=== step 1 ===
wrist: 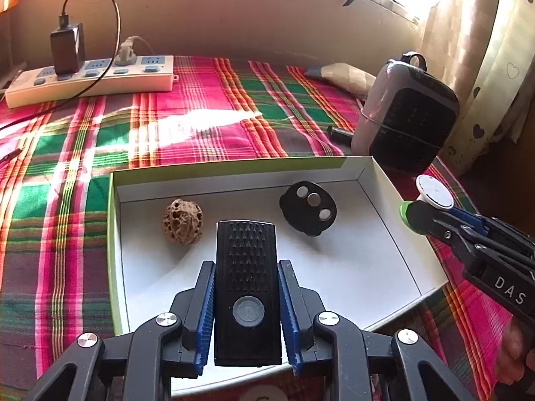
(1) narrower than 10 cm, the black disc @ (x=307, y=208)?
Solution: Yes.
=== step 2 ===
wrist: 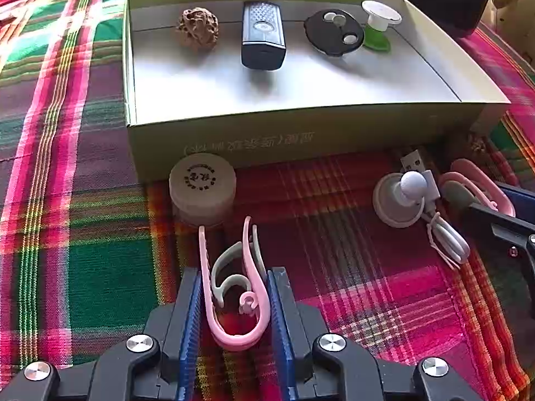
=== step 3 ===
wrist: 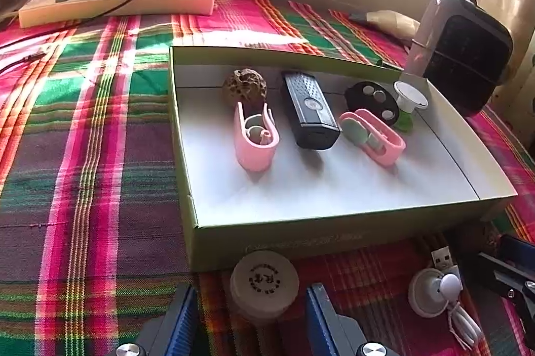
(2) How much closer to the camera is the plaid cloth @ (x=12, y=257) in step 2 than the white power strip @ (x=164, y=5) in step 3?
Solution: 17.6 cm.
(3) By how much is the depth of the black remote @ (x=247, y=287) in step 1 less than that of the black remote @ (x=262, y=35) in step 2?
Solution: 8.7 cm.
